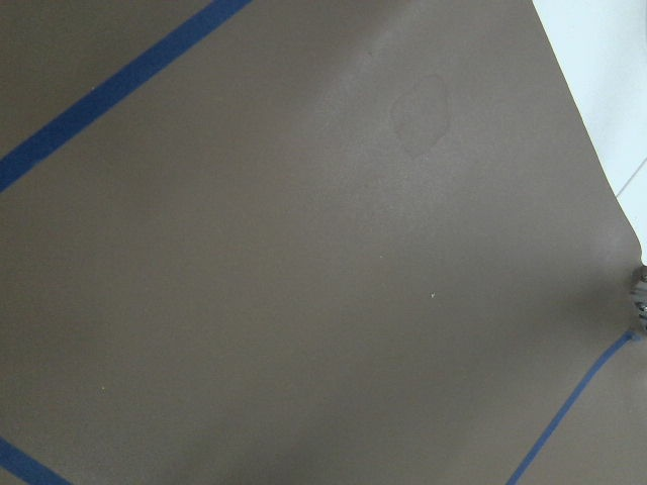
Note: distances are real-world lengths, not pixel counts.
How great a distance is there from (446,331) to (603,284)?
17.1cm

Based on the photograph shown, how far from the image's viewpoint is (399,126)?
0.285 m

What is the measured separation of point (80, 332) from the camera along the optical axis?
0.724ft

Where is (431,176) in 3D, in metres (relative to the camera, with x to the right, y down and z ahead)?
(0.069, -0.044, 0.301)

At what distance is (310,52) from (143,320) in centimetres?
16.5

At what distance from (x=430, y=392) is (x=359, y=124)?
0.622 ft

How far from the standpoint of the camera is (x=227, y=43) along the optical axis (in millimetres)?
233

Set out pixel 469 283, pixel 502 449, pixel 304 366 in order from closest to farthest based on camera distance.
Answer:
pixel 304 366, pixel 469 283, pixel 502 449

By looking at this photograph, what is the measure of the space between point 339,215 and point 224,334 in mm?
93

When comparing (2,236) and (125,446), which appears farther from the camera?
(125,446)

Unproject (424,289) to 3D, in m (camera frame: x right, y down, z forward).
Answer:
(0.067, 0.030, 0.312)

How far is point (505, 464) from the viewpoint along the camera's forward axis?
14.79 inches

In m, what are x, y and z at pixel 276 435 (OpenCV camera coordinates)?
(-0.028, 0.113, 0.277)

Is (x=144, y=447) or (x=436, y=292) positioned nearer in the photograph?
(x=144, y=447)

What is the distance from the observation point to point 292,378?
276 millimetres

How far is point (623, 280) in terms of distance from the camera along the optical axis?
0.412m

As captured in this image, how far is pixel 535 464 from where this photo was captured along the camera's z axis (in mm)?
393

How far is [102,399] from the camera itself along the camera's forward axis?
0.230 m

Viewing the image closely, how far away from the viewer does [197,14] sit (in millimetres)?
225

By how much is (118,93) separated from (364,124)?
132mm

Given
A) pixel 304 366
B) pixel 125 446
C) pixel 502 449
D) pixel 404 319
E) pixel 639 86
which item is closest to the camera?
pixel 125 446

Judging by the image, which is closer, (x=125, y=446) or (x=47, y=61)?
(x=47, y=61)

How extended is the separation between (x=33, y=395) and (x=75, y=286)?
54mm
